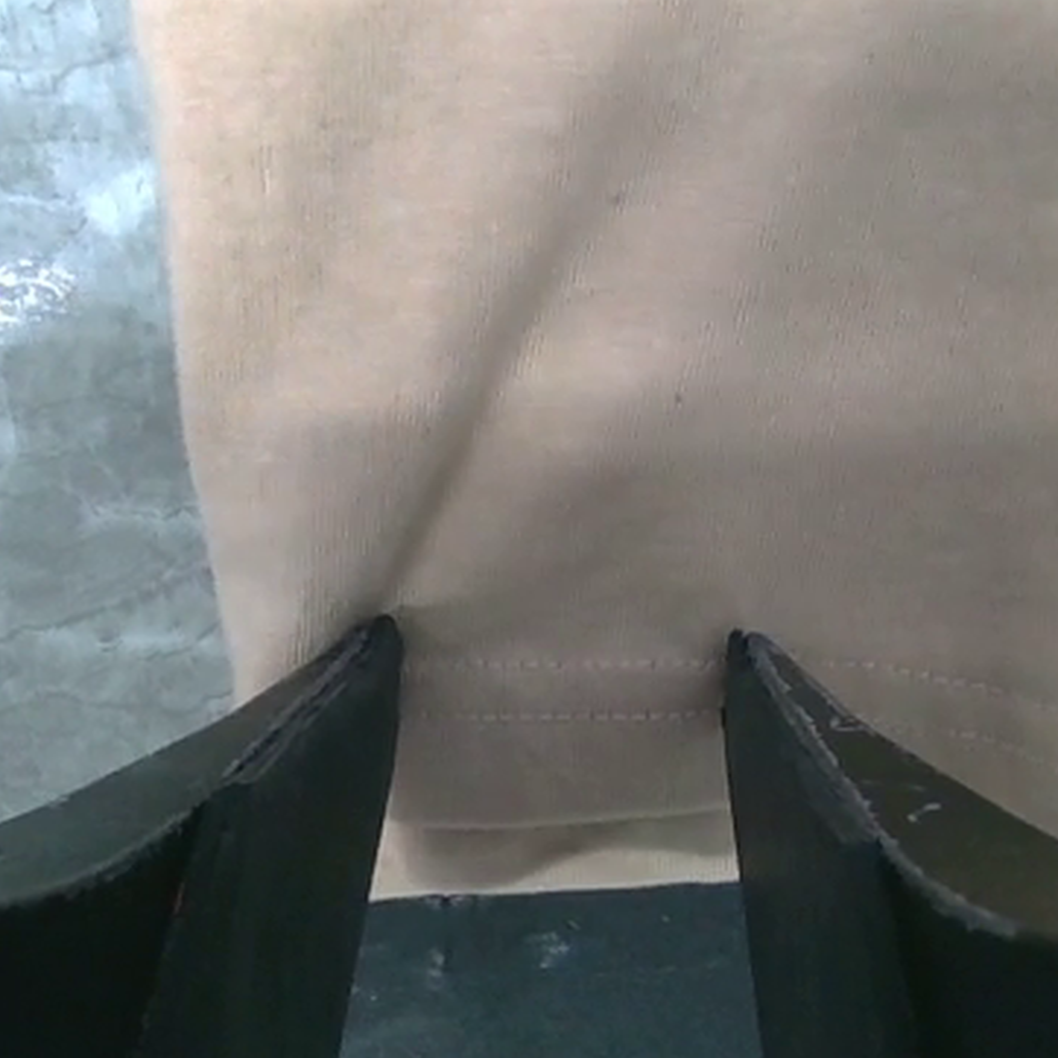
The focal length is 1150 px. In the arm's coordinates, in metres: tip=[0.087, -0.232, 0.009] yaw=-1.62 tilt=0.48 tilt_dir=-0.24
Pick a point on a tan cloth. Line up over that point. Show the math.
Tan cloth: at (717, 217)
Spot straight below the gripper: (555, 651)
Error right in the image: about 0.018 m
Error up in the image: about 0.055 m
Image right, in the arm's axes = (cos(yaw), sin(yaw)) = (cos(-1.62), sin(-1.62)) = (-0.049, -0.999)
Image up, in the arm's axes = (-sin(yaw), cos(yaw)) = (0.999, -0.049)
Move = error right * image right + error up * image up = 0.018 * (-0.049, -0.999) + 0.055 * (0.999, -0.049) = (0.054, -0.021) m
Target = tip + move = (0.087, -0.232) + (0.054, -0.021) = (0.141, -0.253) m
Distance to move = sqrt(0.054^2 + (-0.021)^2) = 0.058 m
Lined up to begin with (within 0.02 m)? 0.058 >= 0.02, so no
